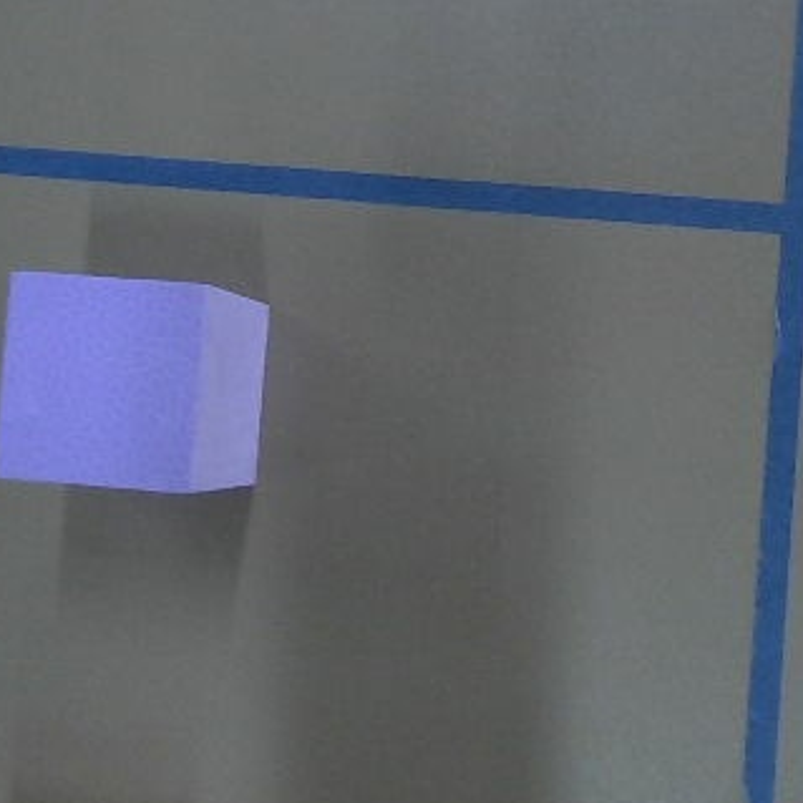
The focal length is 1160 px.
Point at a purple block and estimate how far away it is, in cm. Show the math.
Location: (129, 391)
Edge pixels: (3, 373), (261, 394)
Size in pixels = √((261 - 3)² + (394 - 373)²) = 259 px
Physical size ≈ 8.0 cm
Depth = focal length × physical size / size in pixels = 1160 × 8.0 / 259 = 35.8 cm
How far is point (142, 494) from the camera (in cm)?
39.6
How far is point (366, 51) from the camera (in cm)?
40.1
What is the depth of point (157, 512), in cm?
39.5
